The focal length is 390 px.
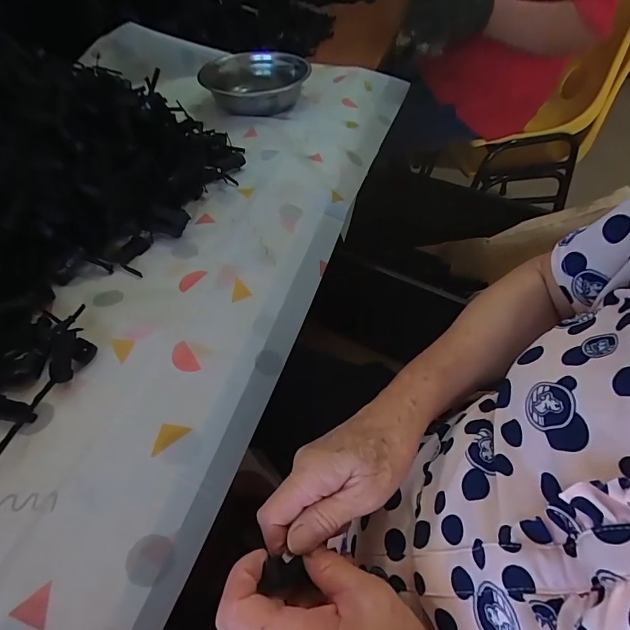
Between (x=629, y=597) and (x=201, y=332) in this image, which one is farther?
(x=201, y=332)

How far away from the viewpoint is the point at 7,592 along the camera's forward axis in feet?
0.870

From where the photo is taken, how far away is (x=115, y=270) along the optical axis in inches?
18.55

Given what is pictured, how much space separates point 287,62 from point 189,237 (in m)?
0.491

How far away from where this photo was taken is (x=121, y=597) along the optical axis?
26.6cm

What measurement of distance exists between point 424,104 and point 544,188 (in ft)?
1.642

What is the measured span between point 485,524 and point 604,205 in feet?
3.060

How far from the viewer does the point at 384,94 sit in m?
0.759

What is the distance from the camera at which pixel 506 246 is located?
1003 mm

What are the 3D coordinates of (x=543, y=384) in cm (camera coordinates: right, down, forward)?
(13.6, 4.2, 23.1)

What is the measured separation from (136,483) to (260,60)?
811 millimetres

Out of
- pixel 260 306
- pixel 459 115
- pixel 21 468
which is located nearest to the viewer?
pixel 21 468

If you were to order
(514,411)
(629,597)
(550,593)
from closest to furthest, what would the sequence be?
(629,597) → (550,593) → (514,411)

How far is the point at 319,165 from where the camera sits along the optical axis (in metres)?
0.614

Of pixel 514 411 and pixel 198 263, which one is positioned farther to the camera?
pixel 198 263

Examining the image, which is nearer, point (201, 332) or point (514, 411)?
point (514, 411)

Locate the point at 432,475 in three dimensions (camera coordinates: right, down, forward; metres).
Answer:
(0.083, 0.114, 0.276)

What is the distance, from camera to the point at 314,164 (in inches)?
24.24

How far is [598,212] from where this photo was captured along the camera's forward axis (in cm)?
87.7

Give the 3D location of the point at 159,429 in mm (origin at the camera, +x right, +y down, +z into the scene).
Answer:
(-135, 99, 338)

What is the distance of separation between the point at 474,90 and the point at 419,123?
141 mm

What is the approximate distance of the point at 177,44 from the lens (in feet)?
2.662

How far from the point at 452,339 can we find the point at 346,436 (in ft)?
0.424
